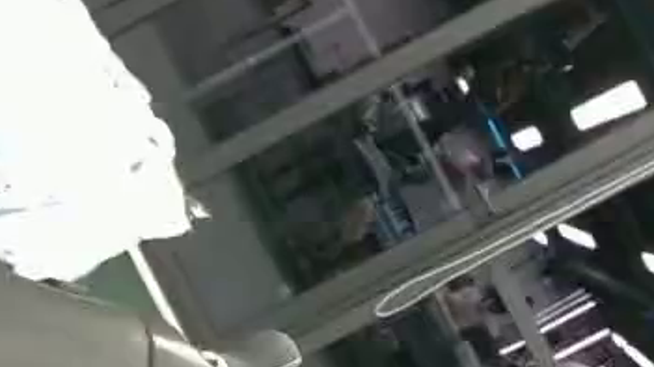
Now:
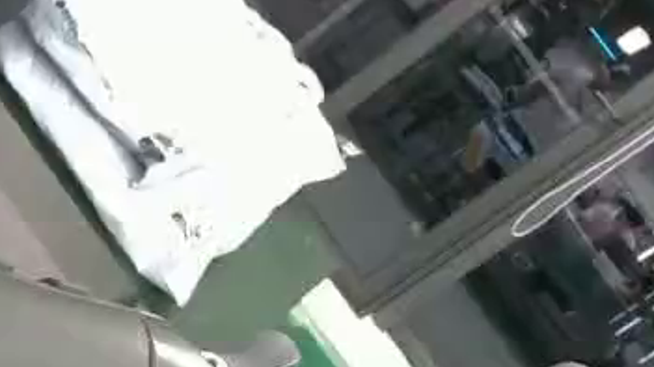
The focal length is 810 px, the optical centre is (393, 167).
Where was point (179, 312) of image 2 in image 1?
out of view
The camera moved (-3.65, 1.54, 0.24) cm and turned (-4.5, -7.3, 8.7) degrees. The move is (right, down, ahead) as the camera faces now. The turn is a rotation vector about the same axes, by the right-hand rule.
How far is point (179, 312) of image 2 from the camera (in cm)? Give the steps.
Match in image 1: out of view, so can't triangulate
Depth: about 46.7 cm
